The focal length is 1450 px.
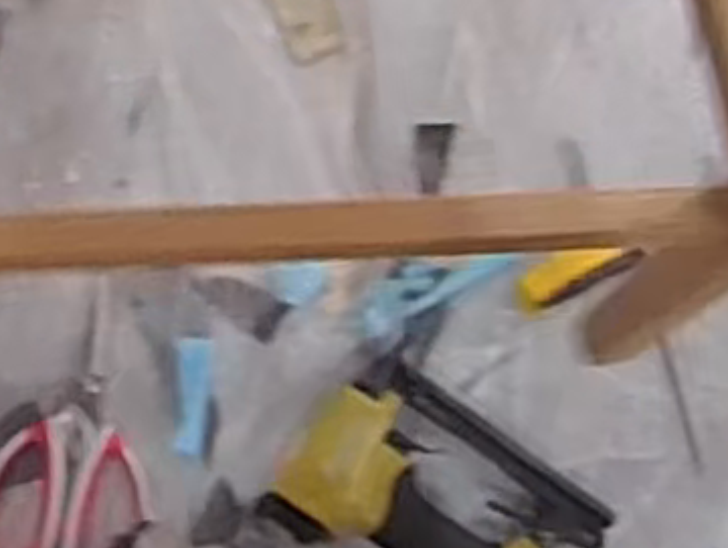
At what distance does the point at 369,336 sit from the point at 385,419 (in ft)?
0.19

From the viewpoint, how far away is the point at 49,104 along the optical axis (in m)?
0.88

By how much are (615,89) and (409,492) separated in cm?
29.3

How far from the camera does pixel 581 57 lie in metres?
0.94

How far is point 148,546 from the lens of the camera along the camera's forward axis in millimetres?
850

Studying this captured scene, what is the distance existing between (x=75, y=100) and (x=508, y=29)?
0.27m

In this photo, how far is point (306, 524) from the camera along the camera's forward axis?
0.87 metres

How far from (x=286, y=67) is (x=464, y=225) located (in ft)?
1.09

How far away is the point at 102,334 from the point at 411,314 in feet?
0.63

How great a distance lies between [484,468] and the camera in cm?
90.9

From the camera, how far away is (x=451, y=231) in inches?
23.40

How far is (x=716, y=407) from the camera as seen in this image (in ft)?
3.11

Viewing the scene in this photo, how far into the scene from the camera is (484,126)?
919 mm

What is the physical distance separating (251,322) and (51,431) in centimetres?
13.7

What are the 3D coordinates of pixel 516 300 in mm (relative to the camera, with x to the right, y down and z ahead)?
(97, 17, 923)

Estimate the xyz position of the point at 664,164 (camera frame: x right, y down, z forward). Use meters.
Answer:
(0.194, -0.070, 0.943)

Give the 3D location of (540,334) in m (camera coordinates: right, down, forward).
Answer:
(0.113, 0.039, 0.924)

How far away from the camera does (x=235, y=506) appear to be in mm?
873
